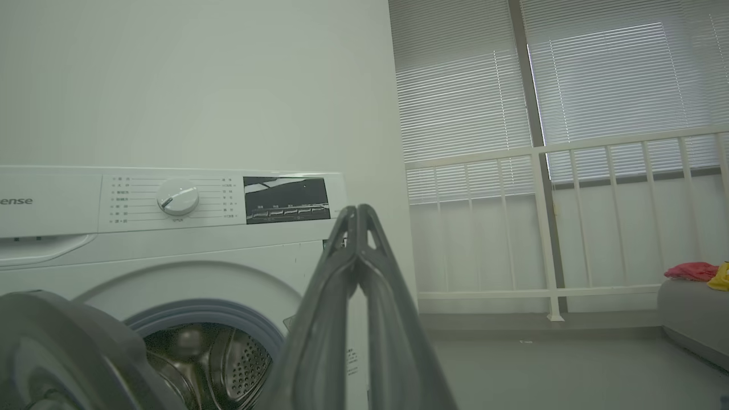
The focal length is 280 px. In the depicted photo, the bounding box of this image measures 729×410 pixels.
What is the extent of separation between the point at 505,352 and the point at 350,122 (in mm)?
1421

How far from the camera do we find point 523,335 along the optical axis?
62.24 inches

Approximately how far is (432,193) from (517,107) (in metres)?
0.80

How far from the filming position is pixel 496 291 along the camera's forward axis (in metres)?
1.91

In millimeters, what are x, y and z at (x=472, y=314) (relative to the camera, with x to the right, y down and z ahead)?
(762, 809, 1897)

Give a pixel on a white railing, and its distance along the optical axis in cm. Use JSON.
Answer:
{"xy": [541, 228], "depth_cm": 178.6}

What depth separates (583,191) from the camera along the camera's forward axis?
1724 mm

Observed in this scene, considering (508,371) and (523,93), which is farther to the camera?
(523,93)

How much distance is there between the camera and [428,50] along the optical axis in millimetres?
2033

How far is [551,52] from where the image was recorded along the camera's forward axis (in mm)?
1767

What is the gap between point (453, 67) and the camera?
1.98 metres

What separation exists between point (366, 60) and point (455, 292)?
5.240ft

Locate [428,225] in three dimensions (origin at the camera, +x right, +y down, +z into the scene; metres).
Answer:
(0.485, 0.210, 2.039)

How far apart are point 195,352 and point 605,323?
2.12 meters

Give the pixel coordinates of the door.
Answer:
(45, 341)

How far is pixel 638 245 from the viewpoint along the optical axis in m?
1.61

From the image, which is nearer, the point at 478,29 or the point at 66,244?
the point at 66,244

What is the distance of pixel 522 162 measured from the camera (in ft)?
6.03

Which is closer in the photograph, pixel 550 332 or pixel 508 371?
pixel 508 371
